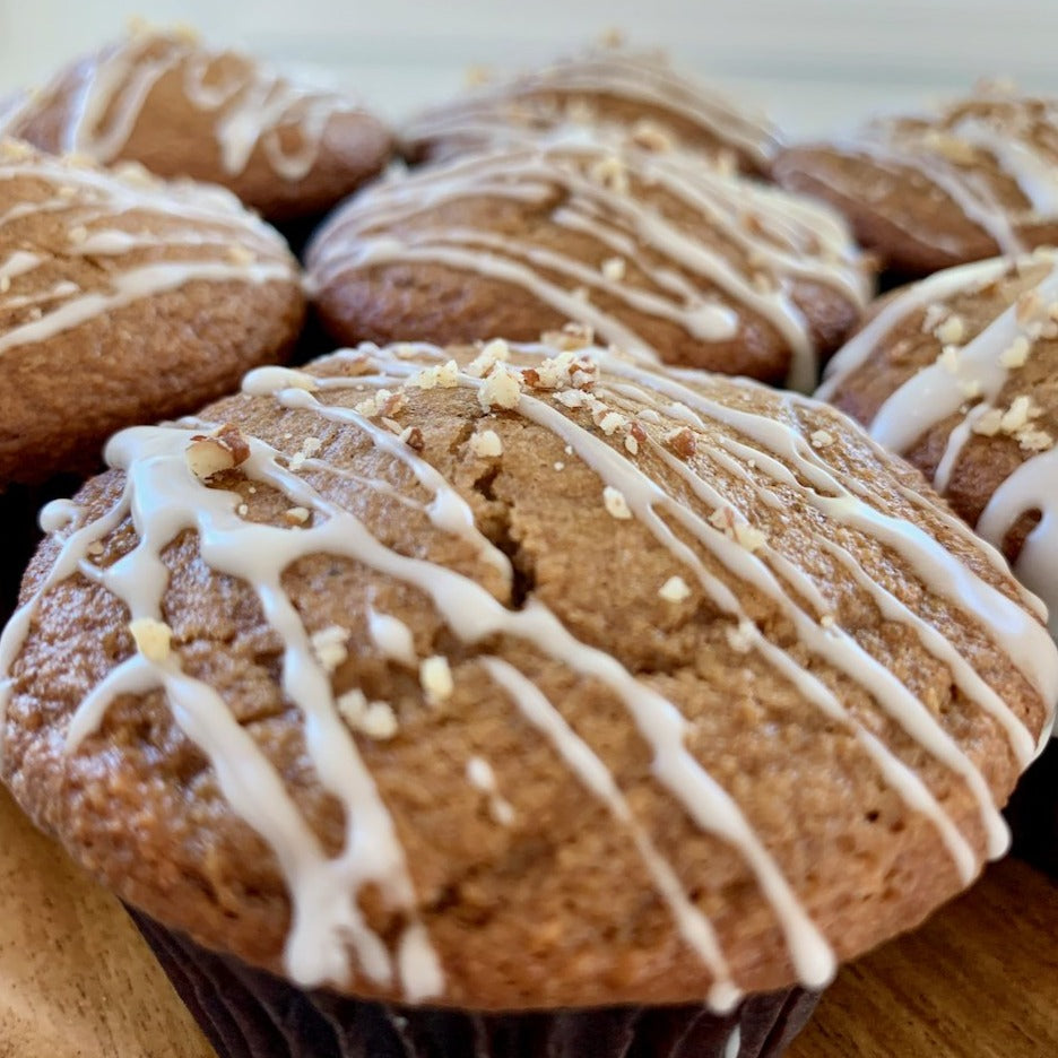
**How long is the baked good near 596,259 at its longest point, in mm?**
69 millimetres.

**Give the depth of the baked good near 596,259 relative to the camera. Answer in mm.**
218 millimetres.

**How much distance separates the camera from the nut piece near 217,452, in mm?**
166 millimetres.

